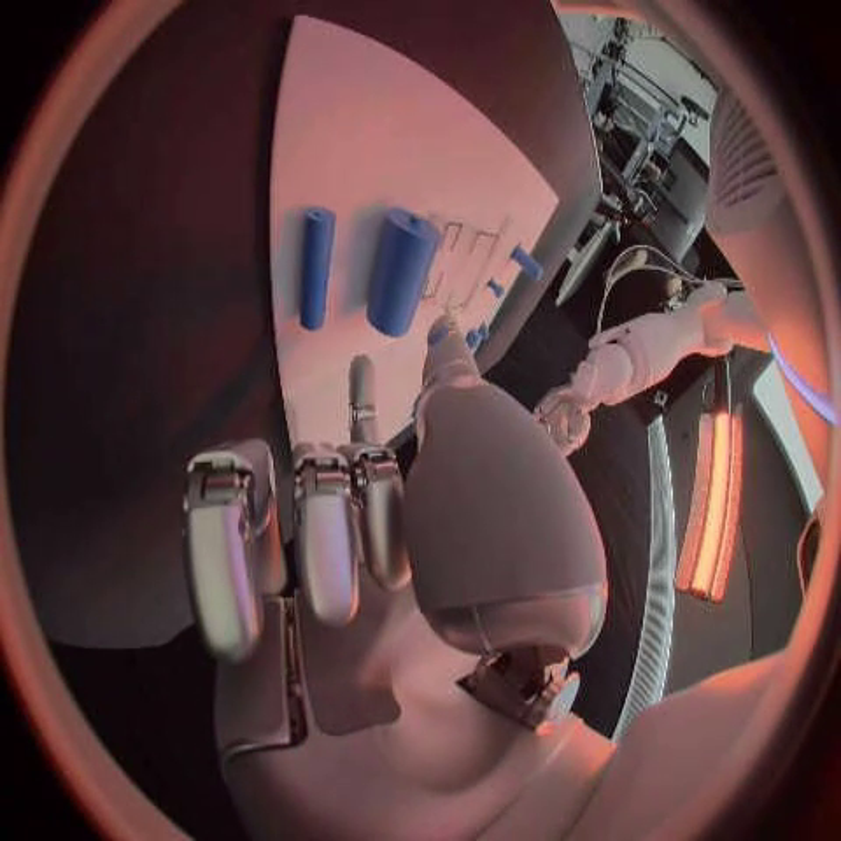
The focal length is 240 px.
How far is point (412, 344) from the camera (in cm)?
24.6
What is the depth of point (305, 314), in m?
0.107
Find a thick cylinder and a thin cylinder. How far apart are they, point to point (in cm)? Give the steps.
Thick cylinder: pixel (402, 272), depth ≈ 12.1 cm
Thin cylinder: pixel (314, 265), depth ≈ 9.1 cm
Gap in the image plane ≈ 3.9 cm
Depth gap = 12.1 − 9.1 = 3.0 cm
Total distance = √(gap in the image plane² + depth gap²) = √(3.9² + 3.0²) = 4.9 cm
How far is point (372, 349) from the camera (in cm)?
19.8
